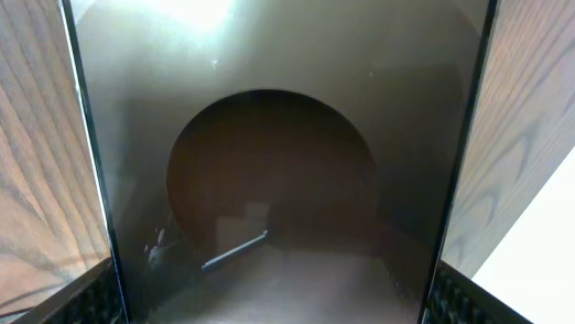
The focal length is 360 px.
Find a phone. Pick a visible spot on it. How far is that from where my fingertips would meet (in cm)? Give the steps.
Where the fingertips would meet: at (280, 279), depth ≈ 9.5 cm
Phone: at (279, 68), depth ≈ 6.9 cm
Ahead = object depth − fingertip depth = 6.9 − 9.5 = -2.6 cm
Right of the fingertips ≈ 0.0 cm
Down from the fingertips ≈ -5.0 cm
Straight-line distance = √(ahead² + right² + down²) = √((-2.6)² + 0.0² + (-5.0)²) = 5.6 cm
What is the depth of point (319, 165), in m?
0.076
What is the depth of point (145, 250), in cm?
8.4
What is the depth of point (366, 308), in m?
0.090
